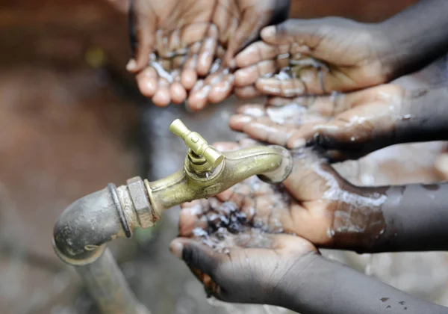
The galvanized pipe elbow at 89,226 — how wide is it in reality in m? A rough figure will do. -> 0.03
how long is the galvanized pipe elbow at 89,226
[m] A rough figure will do. -> 0.06
Figure out the length of the hexagonal pipe nut at 140,202. [m] A rough figure will do. -> 0.03
